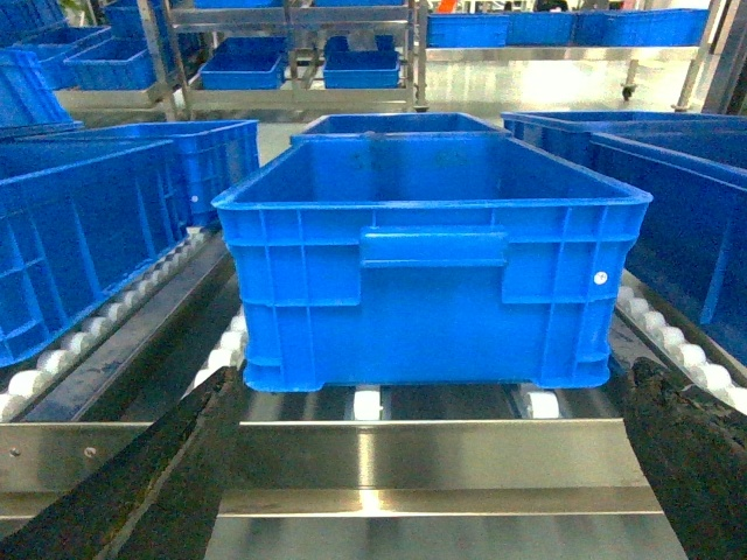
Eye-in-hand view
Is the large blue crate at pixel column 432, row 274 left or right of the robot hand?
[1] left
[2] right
[2] right
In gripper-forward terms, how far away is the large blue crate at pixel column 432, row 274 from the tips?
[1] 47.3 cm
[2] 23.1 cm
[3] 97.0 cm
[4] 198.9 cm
[2] 23.1 cm
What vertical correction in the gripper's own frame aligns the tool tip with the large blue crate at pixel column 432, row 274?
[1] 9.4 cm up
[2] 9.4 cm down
[2] 9.4 cm down
